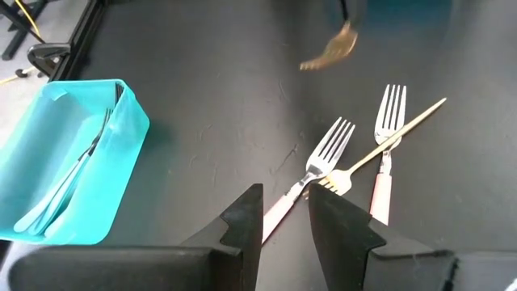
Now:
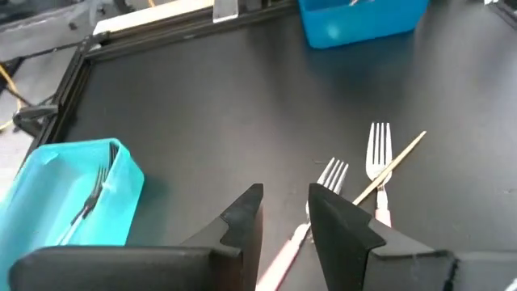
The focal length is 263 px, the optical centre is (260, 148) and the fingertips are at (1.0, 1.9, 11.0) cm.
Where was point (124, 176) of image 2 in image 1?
[129, 119]
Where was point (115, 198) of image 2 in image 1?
[118, 139]
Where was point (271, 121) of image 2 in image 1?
[280, 73]
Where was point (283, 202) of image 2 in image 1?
[284, 158]
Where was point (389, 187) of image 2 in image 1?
[396, 153]
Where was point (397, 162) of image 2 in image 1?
[408, 127]
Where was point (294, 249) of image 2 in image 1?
[289, 204]
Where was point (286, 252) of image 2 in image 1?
[280, 206]
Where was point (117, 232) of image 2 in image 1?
[119, 175]
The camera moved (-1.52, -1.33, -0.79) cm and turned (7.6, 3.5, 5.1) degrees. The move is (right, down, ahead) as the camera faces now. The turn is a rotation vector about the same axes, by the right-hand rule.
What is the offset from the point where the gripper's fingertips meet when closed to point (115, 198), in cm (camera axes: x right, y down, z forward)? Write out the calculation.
In image 1: (118, 139)
Lens distortion: small
Without the rotation = (118, 139) rotated by (-7.6, -3.5, -5.1) degrees = (97, 188)
Disparity in x = 97 - 115 = -18 px
Pixels from centre = 97 - 260 = -163 px
Depth = (focal length * move right - pixels from centre * move ahead) / disparity = (263 * (-1.52) - (-163) * (-0.79)) / (-18) = (-399.76 - 128.77) / (-18) = -528.53 / (-18) = 29.4 cm
Right of the camera: about -16.5 cm
Down from the camera: about 5.7 cm
Offset = (right, down, depth) - fingertips = (-16.5, 5.7, 29.4) - (1.0, 1.9, 11.0) = (-17.5, 3.8, 18.4) cm
If I closed now, would that point be between the fingertips? no
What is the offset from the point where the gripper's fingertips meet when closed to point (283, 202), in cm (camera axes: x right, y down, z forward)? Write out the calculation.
In image 1: (284, 158)
Lens distortion: small
Without the rotation = (284, 158) rotated by (-7.6, -3.5, -5.1) degrees = (270, 192)
Disparity in x = 270 - 283 = -13 px
Pixels from centre = 270 - 260 = 10 px
Depth = (focal length * move right - pixels from centre * move ahead) / disparity = (263 * (-1.52) - 10 * (-0.79)) / (-13) = (-399.76 - (-7.9)) / (-13) = -391.86 / (-13) = 30.1 cm
Right of the camera = (x - centre x) * depth / focal length = (283 - 260) * 30.1 / 263 = 2.6 cm
Down from the camera = (y - centre y) * depth / focal length = (202 - 148) * 30.1 / 263 = 6.2 cm
Offset = (right, down, depth) - fingertips = (2.6, 6.2, 30.1) - (1.0, 1.9, 11.0) = (1.6, 4.3, 19.1) cm
If I closed now, would that point be between the fingertips? no
